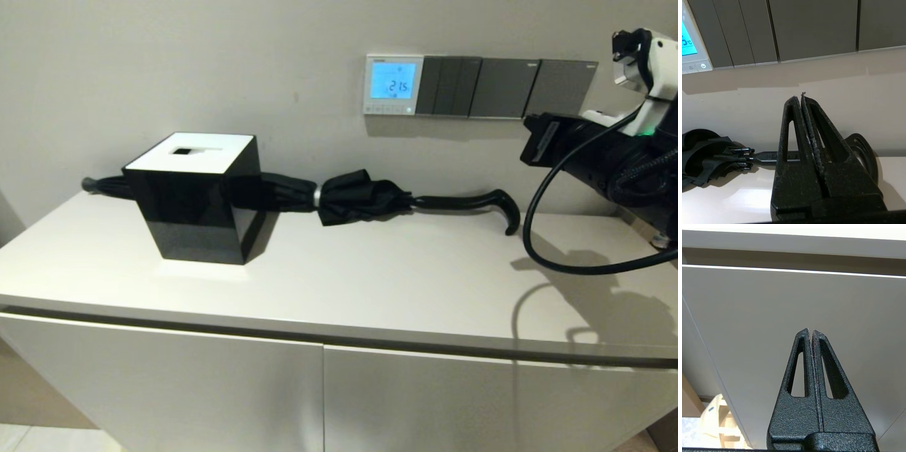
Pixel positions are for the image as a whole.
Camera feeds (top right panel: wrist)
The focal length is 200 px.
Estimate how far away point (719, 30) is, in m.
0.222
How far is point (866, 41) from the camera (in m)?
0.201
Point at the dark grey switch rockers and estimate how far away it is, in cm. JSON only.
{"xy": [748, 31], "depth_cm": 21.6}
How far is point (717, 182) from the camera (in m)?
0.332
